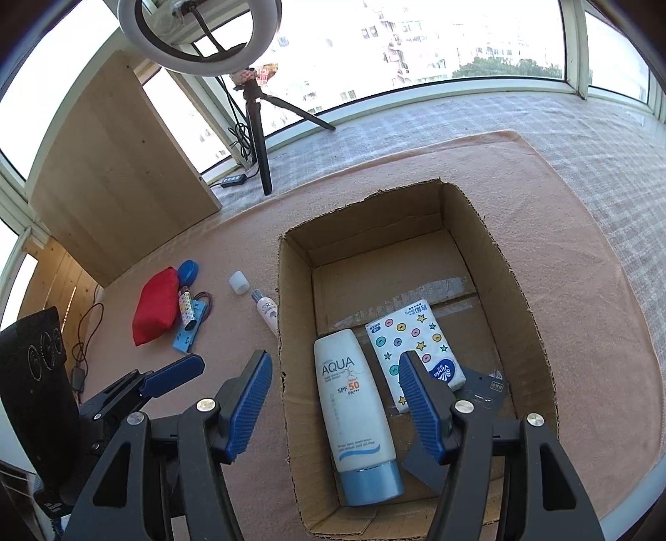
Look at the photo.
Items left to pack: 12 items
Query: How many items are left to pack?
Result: There are 12 items left to pack.
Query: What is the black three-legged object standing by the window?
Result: A tripod with a ring light
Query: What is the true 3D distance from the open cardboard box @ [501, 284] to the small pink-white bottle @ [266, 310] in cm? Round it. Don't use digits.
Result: Twenty-two centimetres.
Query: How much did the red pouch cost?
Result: Can't tell from the photo
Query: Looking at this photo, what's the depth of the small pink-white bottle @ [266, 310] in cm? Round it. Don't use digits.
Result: Twenty-six centimetres.
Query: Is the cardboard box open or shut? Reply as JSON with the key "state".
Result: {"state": "open"}
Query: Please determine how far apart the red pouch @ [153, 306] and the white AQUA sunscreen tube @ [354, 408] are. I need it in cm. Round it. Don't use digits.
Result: Thirty-two centimetres.
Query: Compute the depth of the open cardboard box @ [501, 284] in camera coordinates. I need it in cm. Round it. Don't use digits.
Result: Sixteen centimetres.
